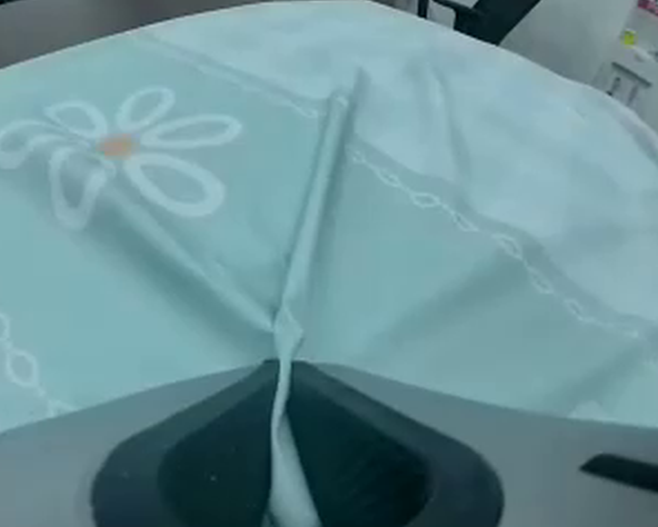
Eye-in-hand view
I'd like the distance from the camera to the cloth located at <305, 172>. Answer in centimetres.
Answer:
Depth: 19.1 cm.
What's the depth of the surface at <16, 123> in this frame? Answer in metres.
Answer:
The surface at <16, 123> sits about 0.159 m away.
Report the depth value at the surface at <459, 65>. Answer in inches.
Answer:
14.3 in.
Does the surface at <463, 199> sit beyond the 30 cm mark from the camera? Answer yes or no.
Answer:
no
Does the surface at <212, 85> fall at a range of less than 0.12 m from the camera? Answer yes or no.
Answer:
no
